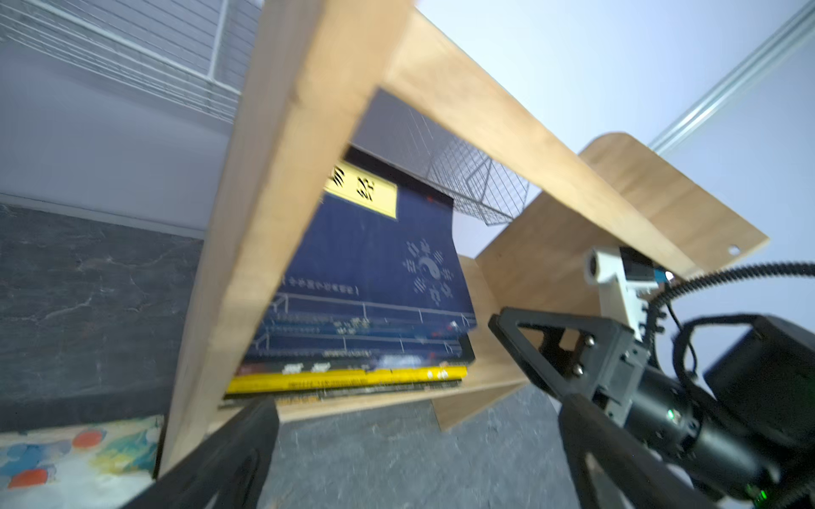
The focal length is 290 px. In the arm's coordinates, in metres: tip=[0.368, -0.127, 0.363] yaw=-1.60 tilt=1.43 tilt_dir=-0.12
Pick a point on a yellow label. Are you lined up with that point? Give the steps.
Yellow label: at (352, 184)
Spot straight below the gripper: below the image
Offset right in the image ≈ -0.038 m
Offset up in the image ≈ 0.178 m
Image right, in the arm's axes = (cos(yaw), sin(yaw)) = (cos(-1.60), sin(-1.60)) = (-0.029, -1.000)
Image up, in the arm's axes = (-sin(yaw), cos(yaw)) = (1.000, -0.029)
Move = offset right × image right + offset up × image up = -0.038 × (-0.029, -1.000) + 0.178 × (1.000, -0.029) = (0.179, 0.033) m
Target = tip + move = (0.368, -0.127) + (0.179, 0.033) = (0.547, -0.094) m
Distance to move = √(0.179² + 0.033²) = 0.182 m
Lined up (within 0.02 m)? 0.182 ≥ 0.02, so no
